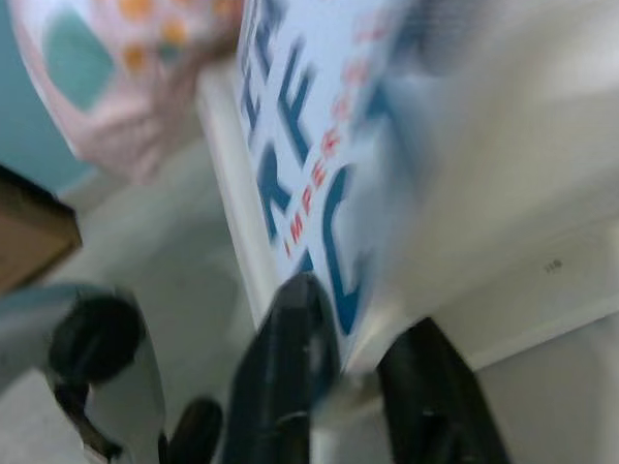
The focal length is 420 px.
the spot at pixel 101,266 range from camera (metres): 0.85
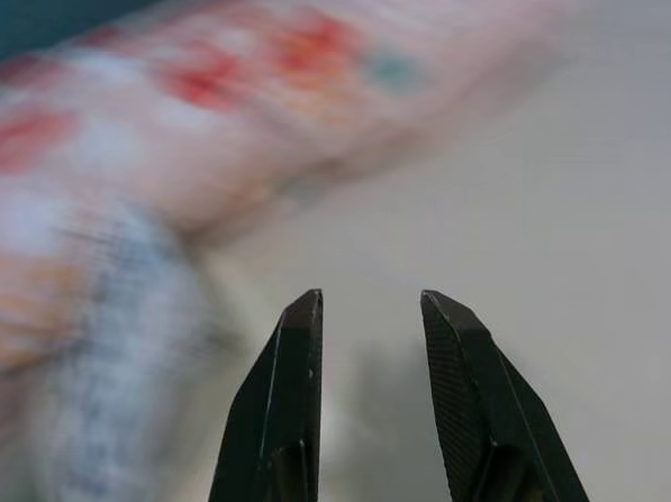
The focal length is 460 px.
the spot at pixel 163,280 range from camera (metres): 0.29
